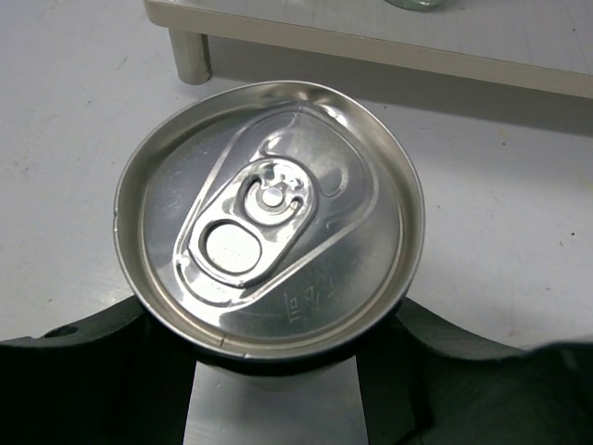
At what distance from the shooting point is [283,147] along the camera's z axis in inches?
4.30

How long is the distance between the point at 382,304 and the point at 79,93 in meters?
0.255

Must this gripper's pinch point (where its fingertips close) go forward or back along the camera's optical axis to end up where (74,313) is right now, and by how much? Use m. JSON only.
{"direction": "forward", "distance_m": 0.038}

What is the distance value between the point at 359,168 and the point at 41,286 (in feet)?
0.599

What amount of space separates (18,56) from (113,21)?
0.235 feet

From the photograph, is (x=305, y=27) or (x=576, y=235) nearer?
(x=305, y=27)

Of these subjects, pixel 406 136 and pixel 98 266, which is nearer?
pixel 98 266

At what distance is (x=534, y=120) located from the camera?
0.282m

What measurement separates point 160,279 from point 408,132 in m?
0.220

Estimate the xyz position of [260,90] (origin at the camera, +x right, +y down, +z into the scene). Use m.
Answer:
(-0.011, -0.043, 0.116)

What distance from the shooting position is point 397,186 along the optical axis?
4.26 inches

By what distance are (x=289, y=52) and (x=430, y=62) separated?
0.383 ft

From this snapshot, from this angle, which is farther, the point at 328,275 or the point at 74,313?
the point at 74,313

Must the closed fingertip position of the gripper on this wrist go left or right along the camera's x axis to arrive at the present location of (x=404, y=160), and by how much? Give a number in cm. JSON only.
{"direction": "right", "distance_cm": 3.9}

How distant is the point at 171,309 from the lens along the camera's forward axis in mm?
94

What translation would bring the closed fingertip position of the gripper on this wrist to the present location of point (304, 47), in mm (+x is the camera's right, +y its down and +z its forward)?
(11, -123, 65)

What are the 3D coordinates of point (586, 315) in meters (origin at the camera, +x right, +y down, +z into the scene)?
(0.176, 0.055, 0.217)

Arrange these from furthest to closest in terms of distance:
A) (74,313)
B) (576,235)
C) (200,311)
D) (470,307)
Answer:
(576,235) > (470,307) > (74,313) > (200,311)

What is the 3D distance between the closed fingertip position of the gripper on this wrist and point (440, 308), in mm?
113

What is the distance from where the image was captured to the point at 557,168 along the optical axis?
26.4 centimetres

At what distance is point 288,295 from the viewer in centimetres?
9.3

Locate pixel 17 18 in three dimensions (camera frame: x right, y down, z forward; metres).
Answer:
(-0.209, -0.155, 0.270)

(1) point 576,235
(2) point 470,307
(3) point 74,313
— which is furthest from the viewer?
(1) point 576,235

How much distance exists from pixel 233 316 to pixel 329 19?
0.188m

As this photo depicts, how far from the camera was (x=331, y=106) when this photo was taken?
0.115 metres

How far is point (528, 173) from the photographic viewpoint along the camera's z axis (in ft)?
0.849

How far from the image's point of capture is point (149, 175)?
110 millimetres
